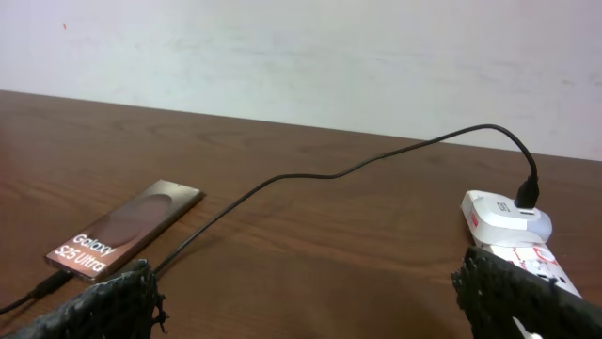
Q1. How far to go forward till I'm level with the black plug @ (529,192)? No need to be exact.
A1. 20 cm.

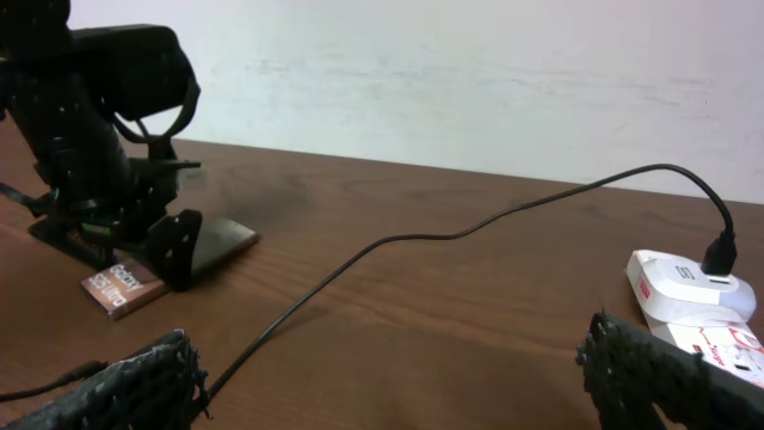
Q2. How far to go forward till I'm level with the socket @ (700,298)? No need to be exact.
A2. 16 cm.

